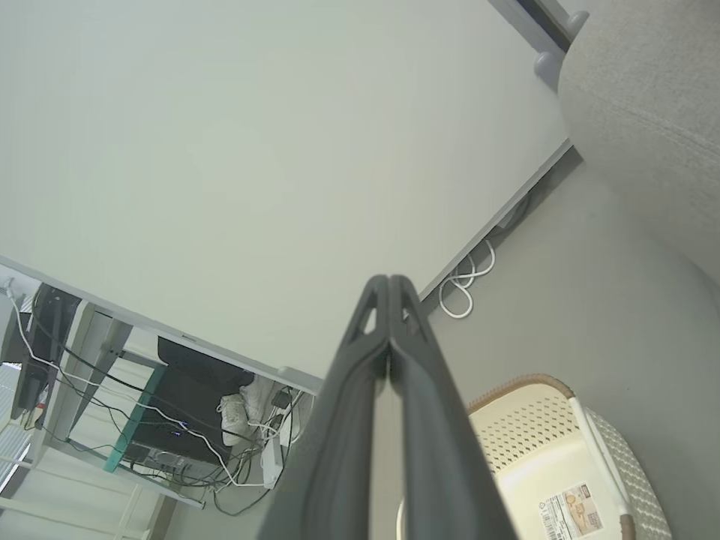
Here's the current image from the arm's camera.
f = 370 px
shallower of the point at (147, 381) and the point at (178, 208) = The point at (178, 208)
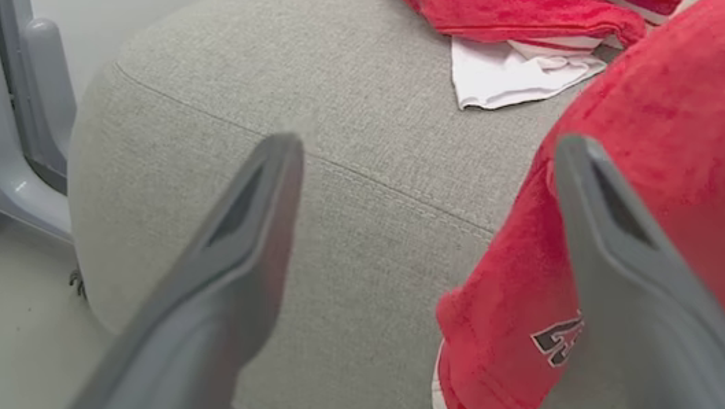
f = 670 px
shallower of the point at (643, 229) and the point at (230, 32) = The point at (643, 229)
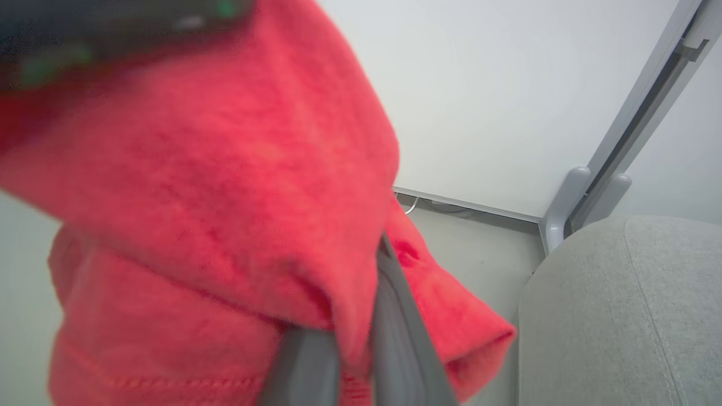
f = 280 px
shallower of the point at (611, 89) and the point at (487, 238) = The point at (611, 89)
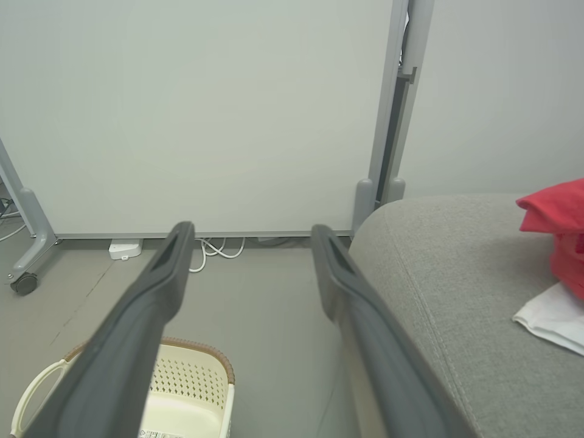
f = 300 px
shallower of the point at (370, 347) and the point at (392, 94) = The point at (370, 347)
